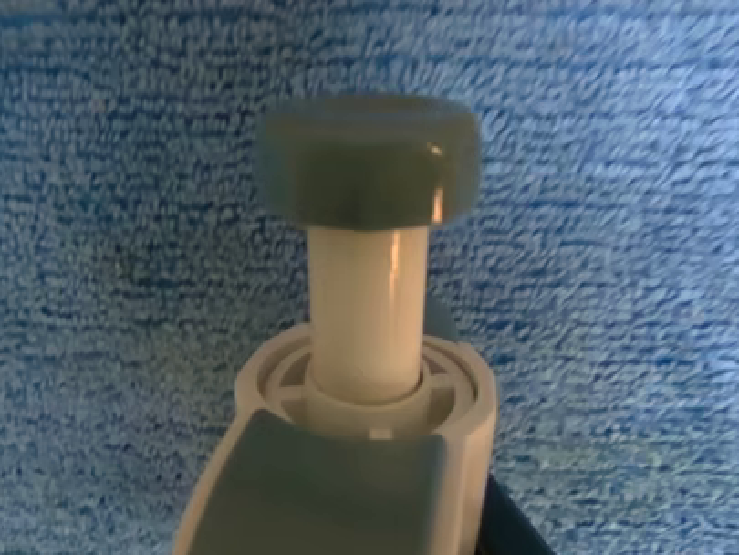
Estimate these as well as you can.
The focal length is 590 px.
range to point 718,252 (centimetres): 10.2
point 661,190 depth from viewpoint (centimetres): 9.8
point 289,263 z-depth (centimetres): 10.4
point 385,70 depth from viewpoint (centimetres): 9.2
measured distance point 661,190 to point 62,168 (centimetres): 10.0
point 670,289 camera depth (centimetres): 10.4
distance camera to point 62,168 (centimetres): 9.8
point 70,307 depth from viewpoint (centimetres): 10.8
